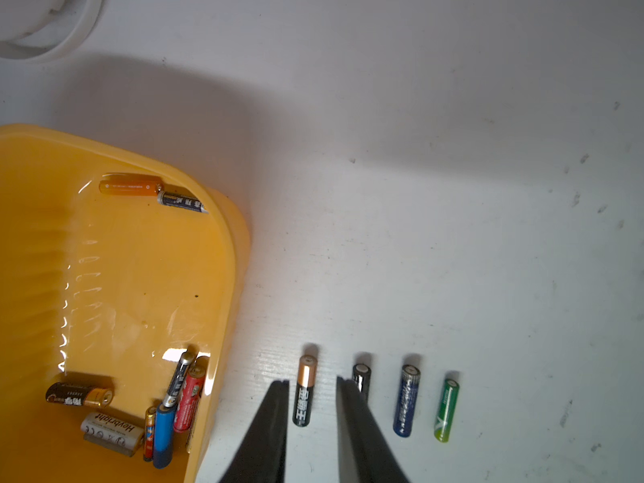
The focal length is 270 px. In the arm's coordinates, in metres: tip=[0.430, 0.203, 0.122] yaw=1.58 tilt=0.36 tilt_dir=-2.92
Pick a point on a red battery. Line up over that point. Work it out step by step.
Red battery: pixel (194, 379)
Where the gripper would land: (321, 295)
Error right in the image: about -0.096 m
Error up in the image: about -0.061 m
Image right, in the arm's axes = (cos(yaw), sin(yaw)) = (cos(1.58), sin(1.58)) = (-0.009, 1.000)
Image up, in the arm's axes = (-sin(yaw), cos(yaw)) = (-1.000, -0.009)
Move = error right * image right + error up * image up = -0.096 * (-0.009, 1.000) + (-0.061) * (-1.000, -0.009) = (0.062, -0.095) m
Goal = tip + move = (0.430, 0.203) + (0.062, -0.095) = (0.492, 0.108) m
Length of the move = sqrt(0.062^2 + (-0.095)^2) = 0.113 m
Lined up already (within 0.02 m)? 0.113 >= 0.02, so no
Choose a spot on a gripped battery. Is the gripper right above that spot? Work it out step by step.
Gripped battery: pixel (307, 364)
Where the gripper would land: (321, 295)
Error right in the image: about -0.009 m
Error up in the image: about -0.046 m
Image right, in the arm's axes = (cos(yaw), sin(yaw)) = (cos(1.58), sin(1.58)) = (-0.009, 1.000)
Image up, in the arm's axes = (-sin(yaw), cos(yaw)) = (-1.000, -0.009)
Move = error right * image right + error up * image up = -0.009 * (-0.009, 1.000) + (-0.046) * (-1.000, -0.009) = (0.046, -0.009) m
Goal = tip + move = (0.430, 0.203) + (0.046, -0.009) = (0.476, 0.194) m
Length of the move = sqrt(0.046^2 + (-0.009)^2) = 0.047 m
Lined up (within 0.02 m)? 0.047 >= 0.02, so no
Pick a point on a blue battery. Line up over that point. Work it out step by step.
Blue battery: pixel (165, 413)
Where the gripper would land: (321, 295)
Error right in the image: about -0.120 m
Error up in the image: about -0.088 m
Image right, in the arm's axes = (cos(yaw), sin(yaw)) = (cos(1.58), sin(1.58)) = (-0.009, 1.000)
Image up, in the arm's axes = (-sin(yaw), cos(yaw)) = (-1.000, -0.009)
Move = error right * image right + error up * image up = -0.120 * (-0.009, 1.000) + (-0.088) * (-1.000, -0.009) = (0.089, -0.119) m
Goal = tip + move = (0.430, 0.203) + (0.089, -0.119) = (0.519, 0.084) m
Length of the move = sqrt(0.089^2 + (-0.119)^2) = 0.149 m
Lined up already (within 0.02 m)? 0.149 >= 0.02, so no
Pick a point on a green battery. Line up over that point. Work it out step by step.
Green battery: pixel (444, 420)
Where the gripper would land: (321, 295)
Error right in the image: about 0.092 m
Error up in the image: about -0.084 m
Image right, in the arm's axes = (cos(yaw), sin(yaw)) = (cos(1.58), sin(1.58)) = (-0.009, 1.000)
Image up, in the arm's axes = (-sin(yaw), cos(yaw)) = (-1.000, -0.009)
Move = error right * image right + error up * image up = 0.092 * (-0.009, 1.000) + (-0.084) * (-1.000, -0.009) = (0.083, 0.093) m
Goal = tip + move = (0.430, 0.203) + (0.083, 0.093) = (0.513, 0.296) m
Length of the move = sqrt(0.083^2 + 0.093^2) = 0.125 m
Lined up already (within 0.02 m)? 0.125 >= 0.02, so no
